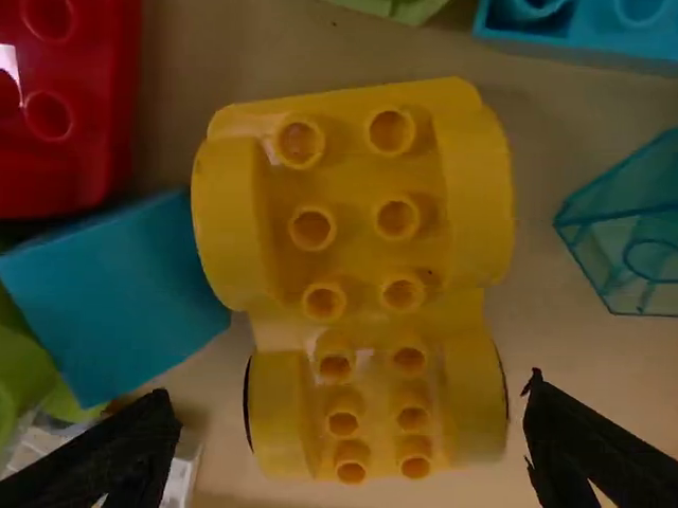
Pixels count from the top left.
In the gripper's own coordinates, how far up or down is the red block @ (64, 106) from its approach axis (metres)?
0.065 meters up.
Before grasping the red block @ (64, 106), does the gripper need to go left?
Yes.
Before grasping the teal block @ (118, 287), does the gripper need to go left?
Yes.
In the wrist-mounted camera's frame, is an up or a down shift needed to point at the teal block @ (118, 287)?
Up.
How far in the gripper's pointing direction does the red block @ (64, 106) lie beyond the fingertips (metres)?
0.010 meters.
